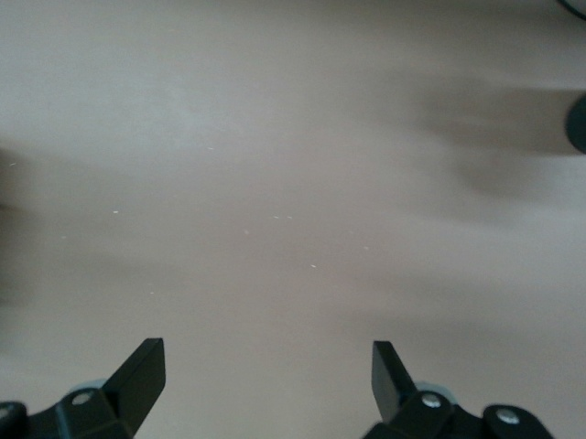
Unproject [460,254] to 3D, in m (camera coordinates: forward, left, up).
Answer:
(0.557, -0.260, -0.053)

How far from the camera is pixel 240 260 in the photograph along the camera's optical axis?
0.578 metres

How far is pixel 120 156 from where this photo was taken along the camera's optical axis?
568 millimetres

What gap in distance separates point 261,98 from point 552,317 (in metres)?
0.578

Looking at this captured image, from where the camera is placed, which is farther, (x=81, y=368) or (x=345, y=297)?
(x=81, y=368)

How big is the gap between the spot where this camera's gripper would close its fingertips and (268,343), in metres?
0.455

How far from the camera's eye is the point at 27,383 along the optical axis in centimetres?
62.7

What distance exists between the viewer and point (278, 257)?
22.60 inches

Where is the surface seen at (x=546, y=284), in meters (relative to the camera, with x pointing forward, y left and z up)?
(0.556, -0.397, -0.101)

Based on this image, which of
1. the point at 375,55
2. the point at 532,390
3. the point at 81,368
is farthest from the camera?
the point at 81,368

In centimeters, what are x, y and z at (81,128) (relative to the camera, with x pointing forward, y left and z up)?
(56.6, 34.4, 14.9)

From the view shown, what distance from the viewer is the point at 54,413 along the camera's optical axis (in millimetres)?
103

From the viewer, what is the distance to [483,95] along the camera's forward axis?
1.728ft

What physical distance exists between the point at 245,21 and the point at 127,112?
23.3 cm

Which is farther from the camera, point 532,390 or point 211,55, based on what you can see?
point 532,390

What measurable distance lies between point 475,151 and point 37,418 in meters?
0.582

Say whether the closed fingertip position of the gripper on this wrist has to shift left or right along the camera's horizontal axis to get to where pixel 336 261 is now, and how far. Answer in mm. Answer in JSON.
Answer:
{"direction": "right", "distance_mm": 77}

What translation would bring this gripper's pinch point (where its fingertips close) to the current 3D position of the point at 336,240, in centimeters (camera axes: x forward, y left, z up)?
(40.2, -7.6, 2.9)

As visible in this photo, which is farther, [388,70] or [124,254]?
[124,254]

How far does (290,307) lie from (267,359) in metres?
0.101

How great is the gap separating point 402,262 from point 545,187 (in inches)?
9.62

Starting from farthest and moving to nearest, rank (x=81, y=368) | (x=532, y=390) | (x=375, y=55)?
(x=81, y=368)
(x=532, y=390)
(x=375, y=55)

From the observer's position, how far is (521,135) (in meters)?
0.531

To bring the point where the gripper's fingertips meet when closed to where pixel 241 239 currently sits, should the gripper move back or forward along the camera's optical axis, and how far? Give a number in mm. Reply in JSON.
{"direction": "forward", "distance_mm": 410}

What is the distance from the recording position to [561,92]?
521mm

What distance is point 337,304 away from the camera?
1.897 feet

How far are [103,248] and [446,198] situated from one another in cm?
56.3
